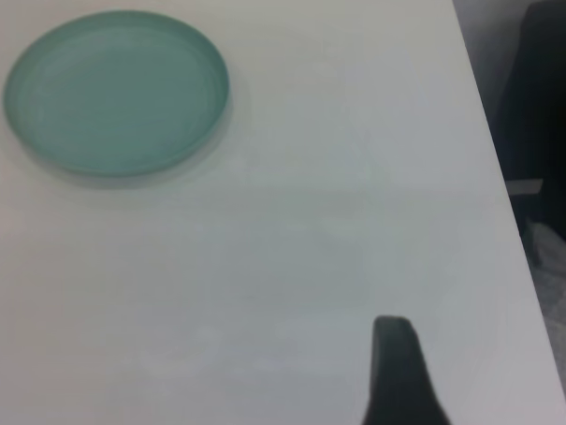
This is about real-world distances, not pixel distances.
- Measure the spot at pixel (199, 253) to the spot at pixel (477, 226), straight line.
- approx 241 mm
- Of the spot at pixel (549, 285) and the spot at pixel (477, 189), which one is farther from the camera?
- The farther one is the spot at pixel (549, 285).
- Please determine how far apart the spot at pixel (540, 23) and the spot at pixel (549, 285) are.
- Around 384 mm.
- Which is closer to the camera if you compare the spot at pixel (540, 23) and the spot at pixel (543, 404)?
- The spot at pixel (543, 404).
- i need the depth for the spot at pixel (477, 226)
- The depth is 499 mm.
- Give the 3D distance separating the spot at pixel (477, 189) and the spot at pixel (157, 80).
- I'd say 319 mm.
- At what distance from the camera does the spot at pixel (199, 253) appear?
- I'd estimate 471 mm.
